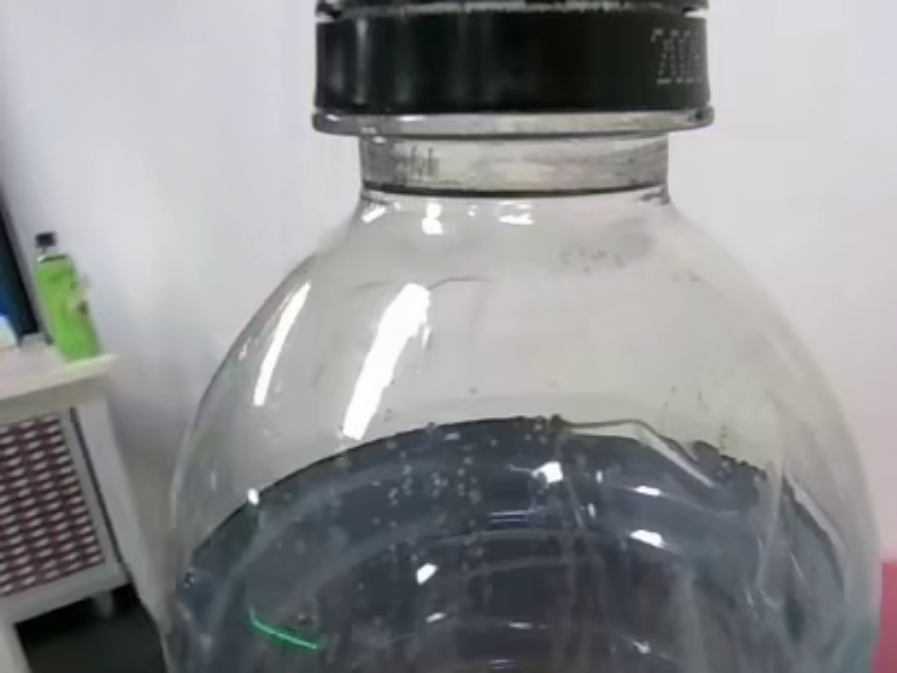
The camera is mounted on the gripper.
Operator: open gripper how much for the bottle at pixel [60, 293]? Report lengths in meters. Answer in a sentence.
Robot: Edge to edge, the bottle at pixel [60, 293] spans 0.07 metres.
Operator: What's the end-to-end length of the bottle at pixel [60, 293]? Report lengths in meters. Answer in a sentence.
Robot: Physically, the bottle at pixel [60, 293] is about 0.20 metres in length.
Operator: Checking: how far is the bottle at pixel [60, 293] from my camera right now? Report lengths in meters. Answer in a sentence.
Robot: The bottle at pixel [60, 293] has a depth from the camera of 1.36 metres.
